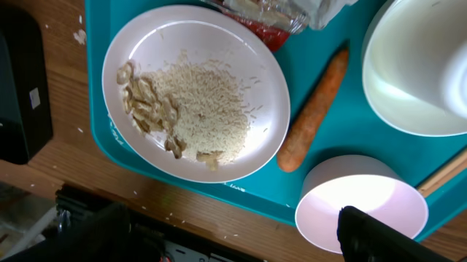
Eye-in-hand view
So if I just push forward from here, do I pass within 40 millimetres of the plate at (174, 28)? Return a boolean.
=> false
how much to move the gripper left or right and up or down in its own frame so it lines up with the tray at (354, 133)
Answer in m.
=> right by 0.122 metres, then down by 0.035 metres
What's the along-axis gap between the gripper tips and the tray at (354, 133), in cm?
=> 14.3 centimetres
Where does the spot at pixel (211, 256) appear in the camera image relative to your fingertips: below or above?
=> below
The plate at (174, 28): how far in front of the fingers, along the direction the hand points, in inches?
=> 6.1 inches
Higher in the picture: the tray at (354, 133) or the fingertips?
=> the tray at (354, 133)
